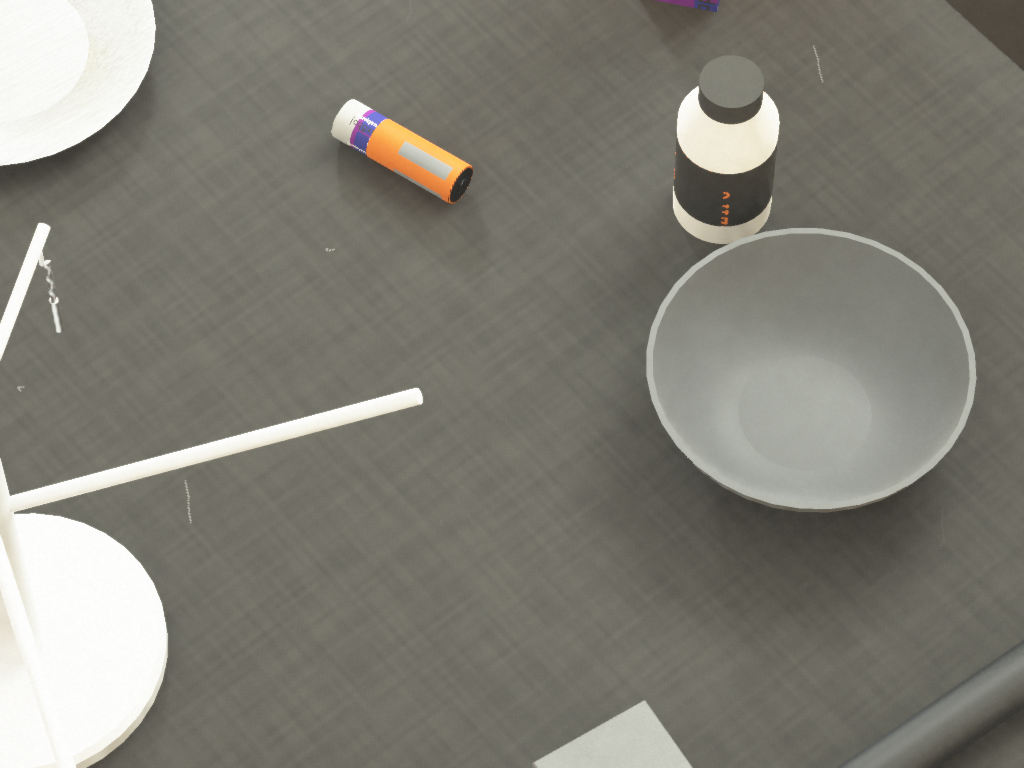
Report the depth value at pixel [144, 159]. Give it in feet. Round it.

6 ft

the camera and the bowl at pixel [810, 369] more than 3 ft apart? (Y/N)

Y

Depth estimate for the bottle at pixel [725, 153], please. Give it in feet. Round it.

6 ft

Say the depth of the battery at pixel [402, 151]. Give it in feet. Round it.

6 ft

